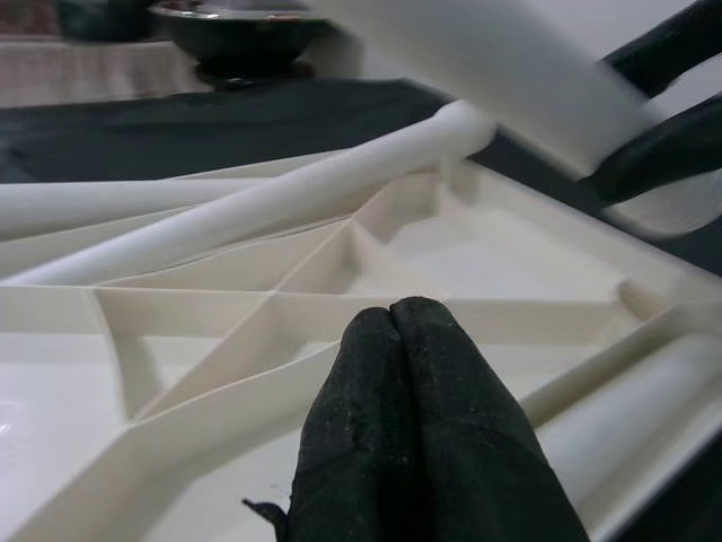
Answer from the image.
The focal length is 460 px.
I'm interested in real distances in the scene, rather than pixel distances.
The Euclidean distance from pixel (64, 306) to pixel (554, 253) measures 30.8 cm.
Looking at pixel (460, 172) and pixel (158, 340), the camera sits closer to pixel (158, 340).
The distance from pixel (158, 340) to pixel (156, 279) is 3.4 cm.
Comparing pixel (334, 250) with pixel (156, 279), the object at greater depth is pixel (334, 250).
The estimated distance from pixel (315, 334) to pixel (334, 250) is 8.0 cm.
